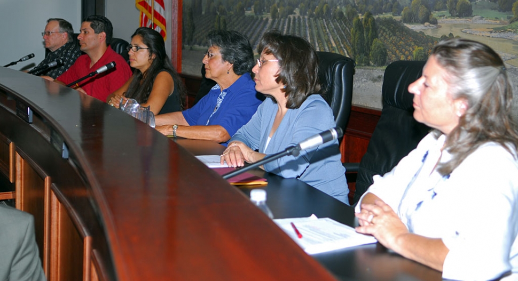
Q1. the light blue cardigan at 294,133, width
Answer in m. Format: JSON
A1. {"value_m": 0.48}

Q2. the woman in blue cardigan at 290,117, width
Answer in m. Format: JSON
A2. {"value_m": 0.42}

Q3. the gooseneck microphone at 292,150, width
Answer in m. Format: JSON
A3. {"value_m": 0.03}

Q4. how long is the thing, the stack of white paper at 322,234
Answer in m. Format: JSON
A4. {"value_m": 0.31}

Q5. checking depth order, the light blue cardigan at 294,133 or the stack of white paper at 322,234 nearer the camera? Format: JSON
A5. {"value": "stack of white paper"}

